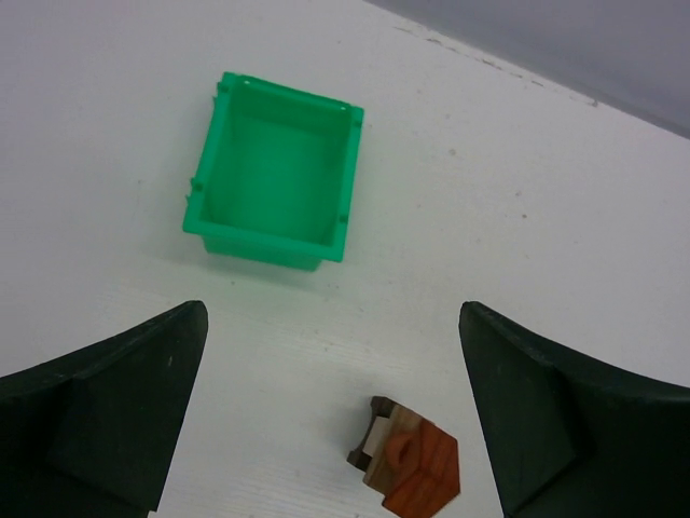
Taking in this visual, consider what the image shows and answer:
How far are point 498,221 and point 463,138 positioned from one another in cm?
10.9

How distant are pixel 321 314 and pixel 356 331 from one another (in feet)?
0.12

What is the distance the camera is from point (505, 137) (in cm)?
51.6

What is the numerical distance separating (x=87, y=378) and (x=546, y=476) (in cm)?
9.2

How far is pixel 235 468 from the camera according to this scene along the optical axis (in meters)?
0.33

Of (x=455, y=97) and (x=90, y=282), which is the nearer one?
(x=90, y=282)

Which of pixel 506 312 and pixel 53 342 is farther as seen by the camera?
pixel 506 312

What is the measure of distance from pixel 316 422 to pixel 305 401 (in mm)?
19

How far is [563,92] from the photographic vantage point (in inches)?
22.34

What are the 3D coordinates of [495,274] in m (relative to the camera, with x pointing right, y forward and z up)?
(0.155, 0.455, -0.013)

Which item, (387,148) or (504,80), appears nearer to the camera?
(387,148)

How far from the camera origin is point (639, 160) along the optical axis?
569 millimetres

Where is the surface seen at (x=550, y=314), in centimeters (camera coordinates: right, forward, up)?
(22.0, 46.3, -5.8)

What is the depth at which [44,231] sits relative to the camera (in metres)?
0.35

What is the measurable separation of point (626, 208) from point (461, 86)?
0.27 m

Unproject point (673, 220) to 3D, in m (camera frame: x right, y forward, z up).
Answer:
(0.428, 0.553, 0.056)

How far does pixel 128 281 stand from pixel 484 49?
1.736ft

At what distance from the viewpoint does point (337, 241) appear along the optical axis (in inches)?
13.24

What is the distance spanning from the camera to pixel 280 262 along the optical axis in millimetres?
383

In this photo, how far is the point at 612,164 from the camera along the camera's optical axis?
55.3cm

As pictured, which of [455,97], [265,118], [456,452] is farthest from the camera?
[455,97]

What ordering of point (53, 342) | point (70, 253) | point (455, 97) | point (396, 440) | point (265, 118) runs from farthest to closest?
point (455, 97) → point (265, 118) → point (70, 253) → point (53, 342) → point (396, 440)

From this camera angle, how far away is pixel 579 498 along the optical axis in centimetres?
7.4
